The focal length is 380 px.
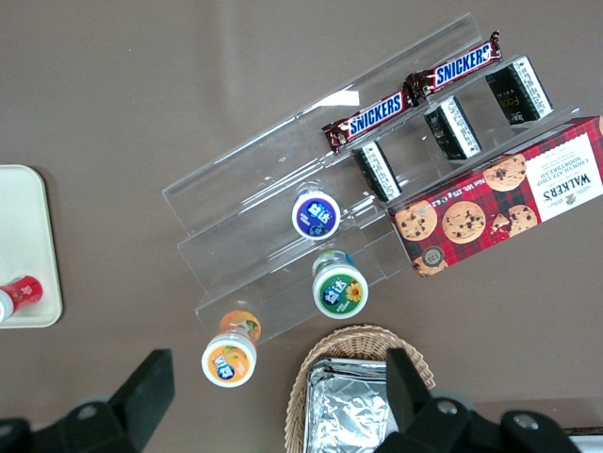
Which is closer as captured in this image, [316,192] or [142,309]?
[316,192]

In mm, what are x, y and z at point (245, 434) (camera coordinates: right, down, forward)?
(-105, 358, 638)

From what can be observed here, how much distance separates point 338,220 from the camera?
1.278ft

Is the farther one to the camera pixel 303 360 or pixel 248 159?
pixel 303 360

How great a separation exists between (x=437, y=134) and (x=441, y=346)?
1.162 ft

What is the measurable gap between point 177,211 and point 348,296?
323 millimetres

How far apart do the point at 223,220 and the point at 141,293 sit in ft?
0.59

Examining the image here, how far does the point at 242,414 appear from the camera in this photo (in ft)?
2.07

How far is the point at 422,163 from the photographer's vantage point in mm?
557

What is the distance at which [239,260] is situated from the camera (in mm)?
579

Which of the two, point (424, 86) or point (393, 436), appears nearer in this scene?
point (393, 436)

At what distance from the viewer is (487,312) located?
0.61 m

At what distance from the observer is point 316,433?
1.840 feet

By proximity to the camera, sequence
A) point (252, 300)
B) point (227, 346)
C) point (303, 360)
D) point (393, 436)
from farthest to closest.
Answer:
point (303, 360)
point (252, 300)
point (227, 346)
point (393, 436)

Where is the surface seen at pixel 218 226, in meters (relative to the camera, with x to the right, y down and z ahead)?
(-0.135, 0.005, 0.567)

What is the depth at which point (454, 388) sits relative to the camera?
0.65m

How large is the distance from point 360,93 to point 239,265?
0.31 m

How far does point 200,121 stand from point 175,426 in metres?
0.50

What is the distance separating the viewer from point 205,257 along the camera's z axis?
1.893ft

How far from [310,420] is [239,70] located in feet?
1.71

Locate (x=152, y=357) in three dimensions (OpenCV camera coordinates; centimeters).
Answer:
(-5.4, 4.7, 13.1)

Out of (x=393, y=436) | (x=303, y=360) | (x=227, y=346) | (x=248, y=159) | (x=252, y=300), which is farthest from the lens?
(x=303, y=360)

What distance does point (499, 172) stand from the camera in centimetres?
37.9
